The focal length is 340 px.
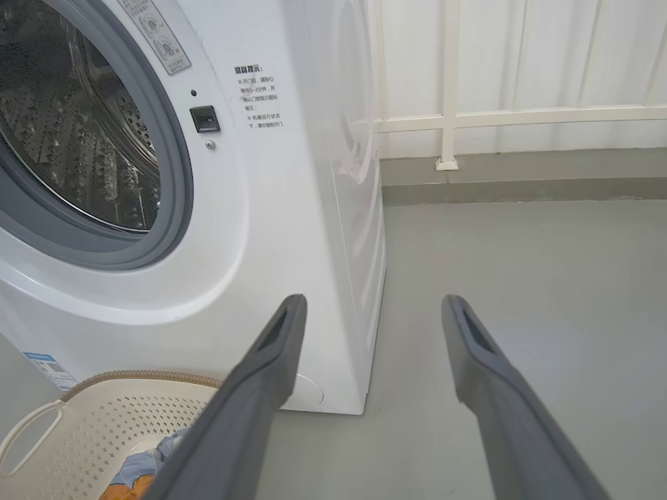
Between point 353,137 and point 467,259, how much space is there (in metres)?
0.49

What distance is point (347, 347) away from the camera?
1.351 feet

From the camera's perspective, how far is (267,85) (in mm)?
254

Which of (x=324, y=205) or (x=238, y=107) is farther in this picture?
(x=324, y=205)

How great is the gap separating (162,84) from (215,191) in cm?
9.8

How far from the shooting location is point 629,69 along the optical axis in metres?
0.84

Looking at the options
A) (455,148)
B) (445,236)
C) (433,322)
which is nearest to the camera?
(433,322)

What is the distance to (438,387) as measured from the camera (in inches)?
21.07

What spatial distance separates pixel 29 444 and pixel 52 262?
234mm

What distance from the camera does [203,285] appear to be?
0.42m

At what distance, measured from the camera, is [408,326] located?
2.128ft

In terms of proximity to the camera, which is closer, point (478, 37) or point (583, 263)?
point (583, 263)

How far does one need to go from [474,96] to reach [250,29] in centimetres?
92.0

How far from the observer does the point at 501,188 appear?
947 mm

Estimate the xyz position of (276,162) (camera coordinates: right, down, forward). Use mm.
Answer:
(-47, -72, 289)

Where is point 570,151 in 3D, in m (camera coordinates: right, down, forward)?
(0.773, -0.324, 1.051)

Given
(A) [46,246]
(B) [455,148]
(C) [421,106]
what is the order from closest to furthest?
(A) [46,246], (C) [421,106], (B) [455,148]

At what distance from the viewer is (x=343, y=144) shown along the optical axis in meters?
0.38

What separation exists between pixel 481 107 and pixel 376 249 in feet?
2.17

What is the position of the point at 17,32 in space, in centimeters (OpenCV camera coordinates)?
(-40.2, -27.5, 44.1)

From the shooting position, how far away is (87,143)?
0.55 meters

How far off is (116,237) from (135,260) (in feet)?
0.19

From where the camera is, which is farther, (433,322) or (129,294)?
(433,322)
